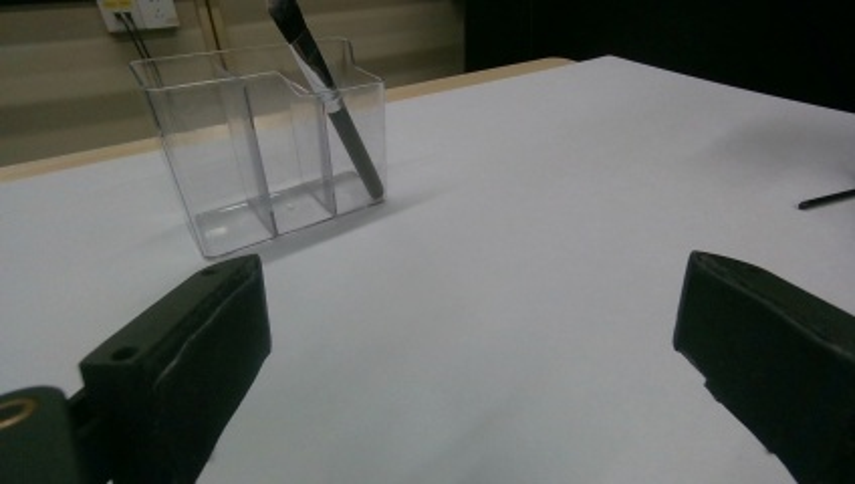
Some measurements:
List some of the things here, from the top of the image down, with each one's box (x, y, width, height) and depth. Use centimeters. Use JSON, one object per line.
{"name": "black paintbrush", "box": [268, 0, 115, 200], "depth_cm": 23.2}
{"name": "clear plastic organizer", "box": [131, 38, 254, 220], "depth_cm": 23.9}

